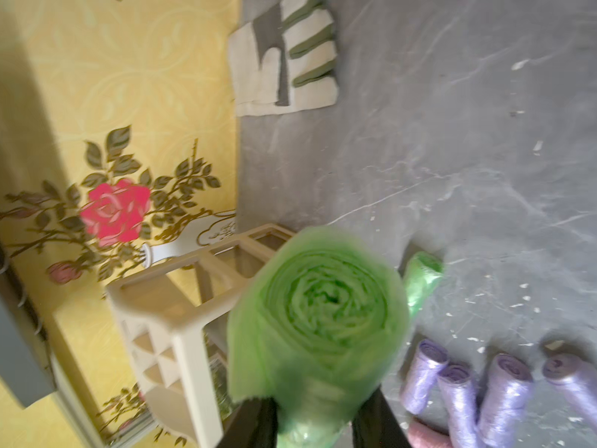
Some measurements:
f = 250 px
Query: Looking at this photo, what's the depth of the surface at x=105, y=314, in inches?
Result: 21.8
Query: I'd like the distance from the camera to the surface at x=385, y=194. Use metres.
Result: 0.332
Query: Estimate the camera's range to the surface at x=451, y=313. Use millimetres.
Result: 310
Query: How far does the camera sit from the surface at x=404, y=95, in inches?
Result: 11.2
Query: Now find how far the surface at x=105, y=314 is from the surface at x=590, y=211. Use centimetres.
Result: 77.1
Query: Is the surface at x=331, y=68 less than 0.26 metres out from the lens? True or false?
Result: False.
